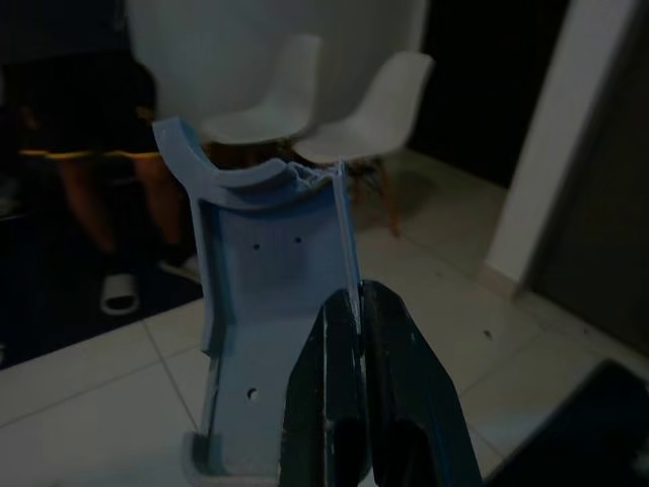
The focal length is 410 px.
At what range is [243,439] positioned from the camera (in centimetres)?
11.7

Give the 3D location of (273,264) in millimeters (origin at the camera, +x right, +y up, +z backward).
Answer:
(-17, -8, -136)

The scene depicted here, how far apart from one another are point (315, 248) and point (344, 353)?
56 millimetres

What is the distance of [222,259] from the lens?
141mm

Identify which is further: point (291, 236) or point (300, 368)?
point (291, 236)

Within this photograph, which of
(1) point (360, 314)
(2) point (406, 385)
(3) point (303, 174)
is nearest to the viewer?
(2) point (406, 385)

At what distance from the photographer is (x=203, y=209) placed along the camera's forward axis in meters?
0.14

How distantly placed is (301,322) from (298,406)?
5.9 cm

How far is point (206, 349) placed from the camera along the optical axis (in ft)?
0.43

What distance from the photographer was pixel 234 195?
13.4cm

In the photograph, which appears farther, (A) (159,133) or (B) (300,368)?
(A) (159,133)

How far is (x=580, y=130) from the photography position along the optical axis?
1063mm

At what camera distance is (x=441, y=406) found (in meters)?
0.07

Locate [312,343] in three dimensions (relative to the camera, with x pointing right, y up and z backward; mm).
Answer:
(-2, -22, -86)

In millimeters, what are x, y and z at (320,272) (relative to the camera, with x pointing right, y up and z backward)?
(-1, -11, -129)

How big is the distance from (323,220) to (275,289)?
1.11 inches

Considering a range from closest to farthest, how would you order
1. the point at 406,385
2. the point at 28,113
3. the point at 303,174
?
the point at 406,385 < the point at 303,174 < the point at 28,113

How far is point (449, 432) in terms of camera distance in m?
0.06

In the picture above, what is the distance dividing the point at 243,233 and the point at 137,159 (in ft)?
3.51

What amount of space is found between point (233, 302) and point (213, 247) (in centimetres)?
2.0

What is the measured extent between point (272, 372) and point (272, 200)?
54mm

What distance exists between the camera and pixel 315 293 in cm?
13.0

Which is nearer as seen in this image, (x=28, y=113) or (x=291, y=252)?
(x=291, y=252)
